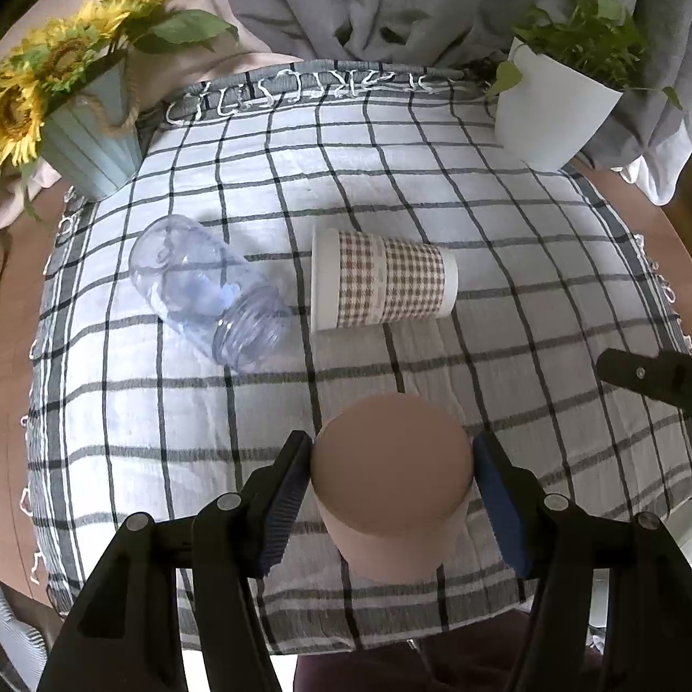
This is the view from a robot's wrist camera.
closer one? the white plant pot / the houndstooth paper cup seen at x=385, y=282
The houndstooth paper cup
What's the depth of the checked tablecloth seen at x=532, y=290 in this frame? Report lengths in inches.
Approximately 11.0 in
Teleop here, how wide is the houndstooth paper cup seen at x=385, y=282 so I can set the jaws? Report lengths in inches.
Approximately 2.2 in
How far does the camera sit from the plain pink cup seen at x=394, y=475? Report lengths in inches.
Approximately 3.9 in
